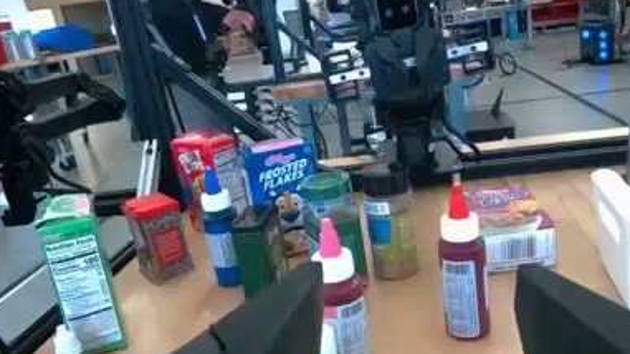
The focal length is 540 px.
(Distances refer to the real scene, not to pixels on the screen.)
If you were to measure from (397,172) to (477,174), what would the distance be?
0.980ft

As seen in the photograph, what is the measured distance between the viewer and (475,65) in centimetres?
58.9

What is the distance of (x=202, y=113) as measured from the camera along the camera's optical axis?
81.8cm

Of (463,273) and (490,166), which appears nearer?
(463,273)

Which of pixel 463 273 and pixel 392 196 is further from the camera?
pixel 392 196

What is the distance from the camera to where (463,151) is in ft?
2.532

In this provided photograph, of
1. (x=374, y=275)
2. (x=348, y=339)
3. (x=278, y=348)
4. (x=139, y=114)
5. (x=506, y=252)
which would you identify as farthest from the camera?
(x=139, y=114)

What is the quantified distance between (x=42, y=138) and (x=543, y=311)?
3.025ft

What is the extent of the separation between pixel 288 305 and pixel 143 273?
56.8 cm

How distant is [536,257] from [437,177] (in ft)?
0.917

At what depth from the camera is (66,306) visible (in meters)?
0.450

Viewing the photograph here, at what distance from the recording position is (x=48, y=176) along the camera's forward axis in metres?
0.904

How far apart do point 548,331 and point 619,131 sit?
84.3 cm

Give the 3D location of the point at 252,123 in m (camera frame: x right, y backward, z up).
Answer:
(-0.086, -0.780, 0.076)

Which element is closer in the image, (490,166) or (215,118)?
(490,166)

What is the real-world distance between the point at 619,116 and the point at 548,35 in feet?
5.322

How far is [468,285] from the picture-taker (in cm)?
37.9

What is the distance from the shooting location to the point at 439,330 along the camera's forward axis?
41.4 centimetres

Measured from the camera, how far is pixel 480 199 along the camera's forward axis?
0.557 meters

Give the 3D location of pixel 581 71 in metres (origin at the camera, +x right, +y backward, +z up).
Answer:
(2.377, -4.591, 0.942)

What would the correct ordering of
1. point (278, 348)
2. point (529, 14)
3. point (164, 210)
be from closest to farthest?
point (278, 348)
point (164, 210)
point (529, 14)

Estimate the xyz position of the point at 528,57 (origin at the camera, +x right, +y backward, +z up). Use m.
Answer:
(1.951, -4.761, 1.099)

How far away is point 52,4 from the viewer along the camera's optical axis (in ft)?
14.930
